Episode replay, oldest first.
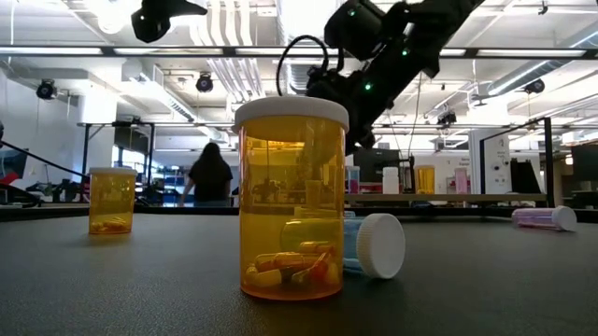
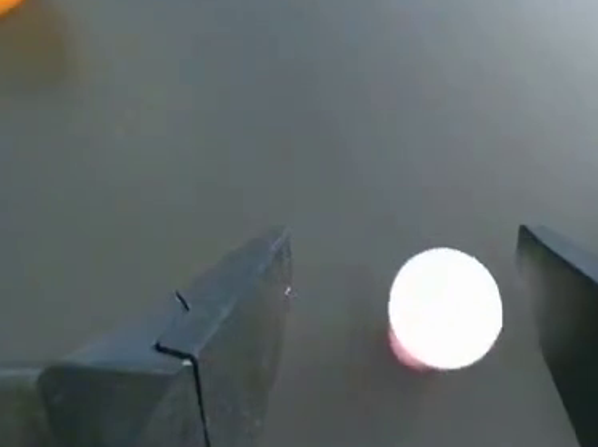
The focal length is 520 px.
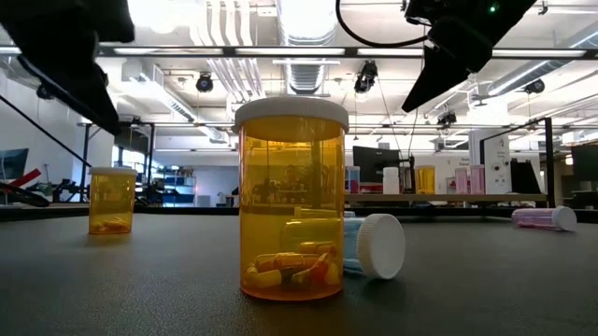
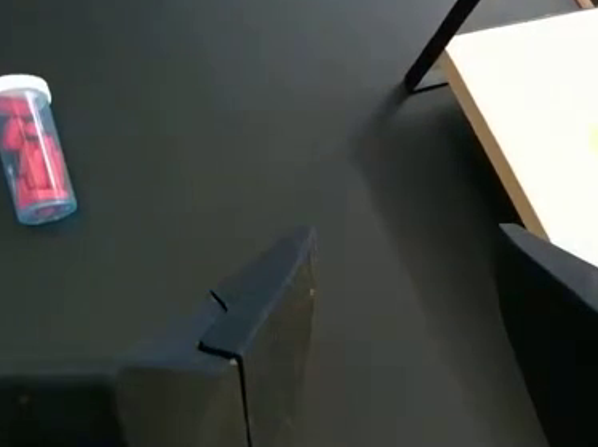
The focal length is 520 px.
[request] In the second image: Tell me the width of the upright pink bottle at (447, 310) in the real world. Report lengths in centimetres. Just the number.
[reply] 3
